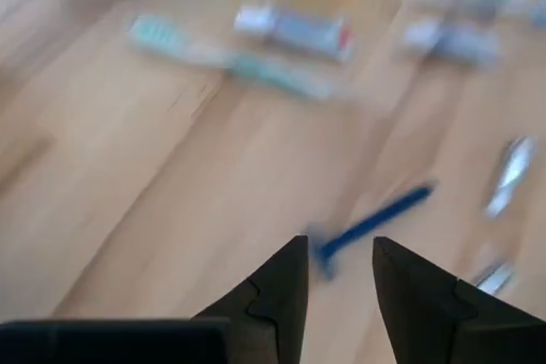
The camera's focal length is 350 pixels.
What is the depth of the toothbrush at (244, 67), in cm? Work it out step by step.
True size: about 16.1 cm
Edge pixels: (132, 26), (327, 98)
Size in the image = sqrt((327 - 132)^2 + (98 - 26)^2) = 208 px
Depth = focal length * true size / size in the image = 350 * 16.1 / 208 = 27.1 cm
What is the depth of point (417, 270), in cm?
7.9
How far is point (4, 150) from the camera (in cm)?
23.0
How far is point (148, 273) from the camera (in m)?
0.23
